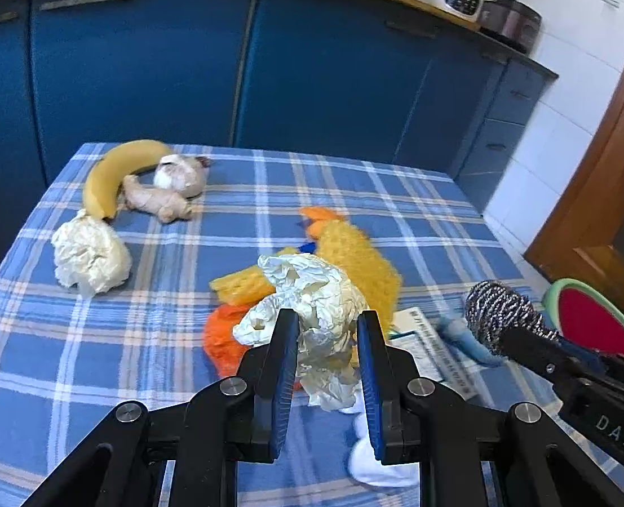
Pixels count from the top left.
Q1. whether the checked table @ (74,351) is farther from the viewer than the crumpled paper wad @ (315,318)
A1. Yes.

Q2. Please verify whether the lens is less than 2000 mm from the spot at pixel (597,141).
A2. Yes.

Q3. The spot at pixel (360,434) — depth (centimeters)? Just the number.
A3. 20.4

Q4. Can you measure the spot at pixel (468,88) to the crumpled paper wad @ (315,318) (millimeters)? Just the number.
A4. 1016

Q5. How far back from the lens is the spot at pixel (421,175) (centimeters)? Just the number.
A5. 49.8

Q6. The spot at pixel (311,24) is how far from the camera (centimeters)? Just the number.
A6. 54.2

